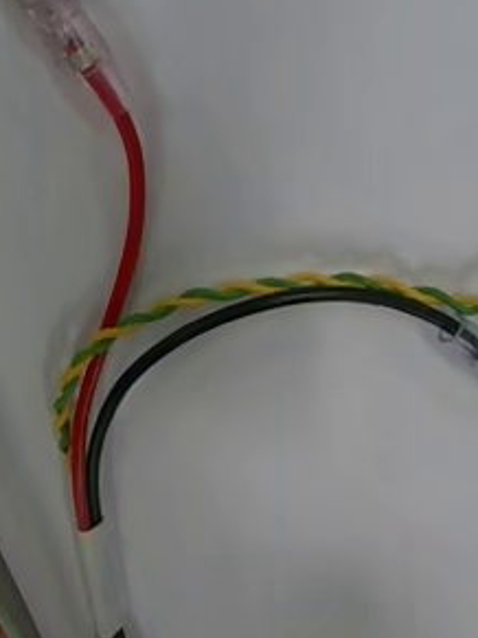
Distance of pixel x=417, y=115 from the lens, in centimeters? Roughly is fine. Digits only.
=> 10
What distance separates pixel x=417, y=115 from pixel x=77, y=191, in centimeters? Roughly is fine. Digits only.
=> 4
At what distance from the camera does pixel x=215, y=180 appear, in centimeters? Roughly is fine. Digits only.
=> 11
